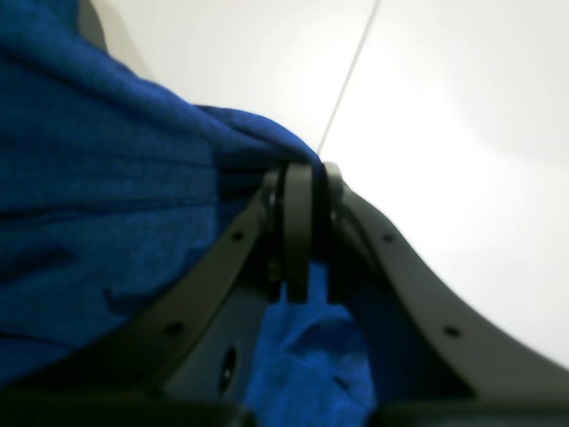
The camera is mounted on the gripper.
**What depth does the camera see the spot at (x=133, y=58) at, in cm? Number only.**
15.6

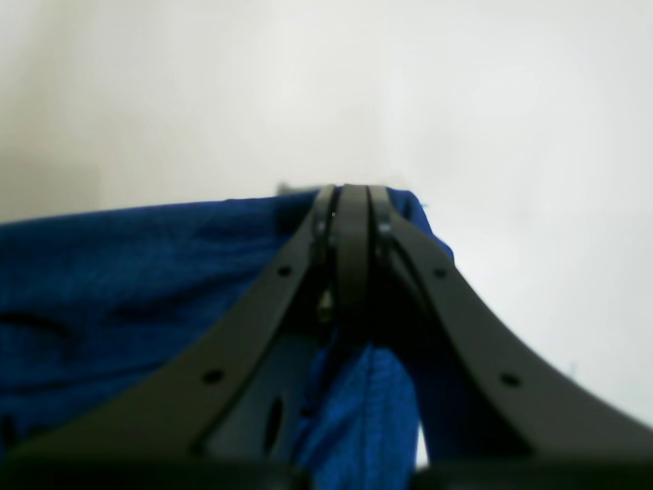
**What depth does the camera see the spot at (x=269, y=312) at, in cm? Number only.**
7.2

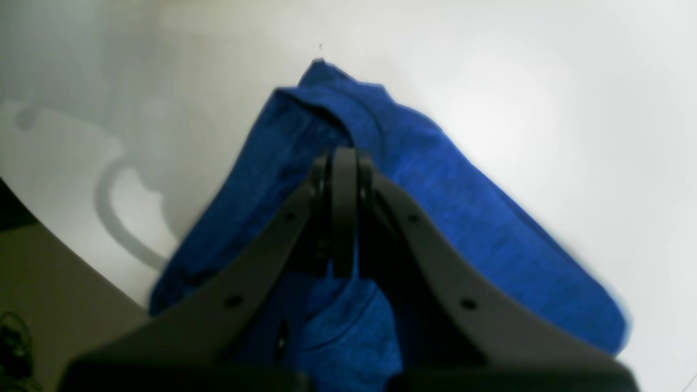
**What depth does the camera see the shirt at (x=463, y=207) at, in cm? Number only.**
16.1

